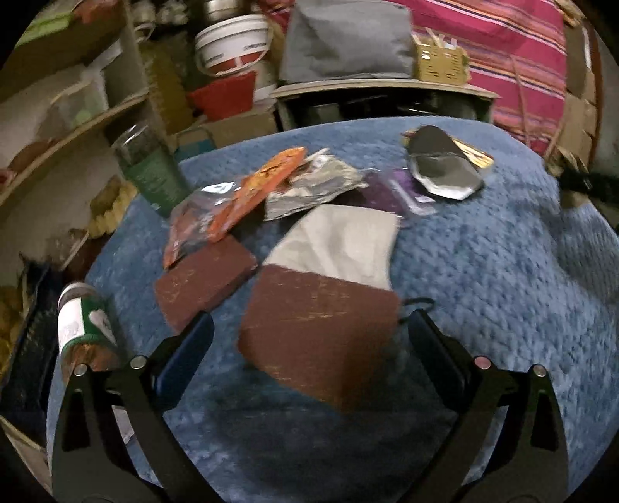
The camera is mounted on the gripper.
Estimate depth: the dark foil bag @ (x=445, y=166). Measure in cm. Number only. 17.6
What is the distance between the camera and the blue quilted cloth @ (x=483, y=271), in cm? Number only. 13.9
distance camera point (x=174, y=333)
Measure in cm. Number only. 14.8
Can you tell if the silver wrapper @ (x=313, y=186) is closer to the camera than point (x=276, y=353)? True or false? False.
The green jar @ (x=151, y=170) — depth, in cm? Number only. 19.5
